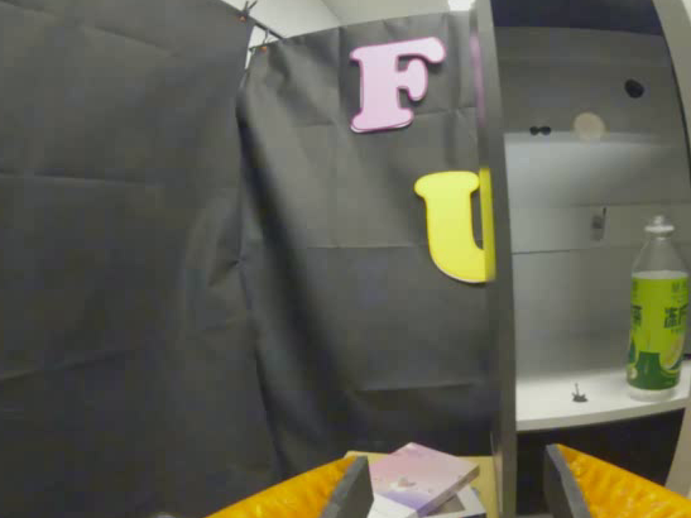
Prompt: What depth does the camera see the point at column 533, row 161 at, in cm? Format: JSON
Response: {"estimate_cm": 56.4}

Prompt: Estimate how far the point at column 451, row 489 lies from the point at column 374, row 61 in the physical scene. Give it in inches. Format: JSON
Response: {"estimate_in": 47.2}

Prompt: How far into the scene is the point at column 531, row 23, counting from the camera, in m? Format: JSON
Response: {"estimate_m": 0.527}

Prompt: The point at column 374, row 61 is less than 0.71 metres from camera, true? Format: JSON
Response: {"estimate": false}

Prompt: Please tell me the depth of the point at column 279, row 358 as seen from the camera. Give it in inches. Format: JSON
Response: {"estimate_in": 40.6}

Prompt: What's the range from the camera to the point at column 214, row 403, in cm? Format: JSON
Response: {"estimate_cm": 90.5}

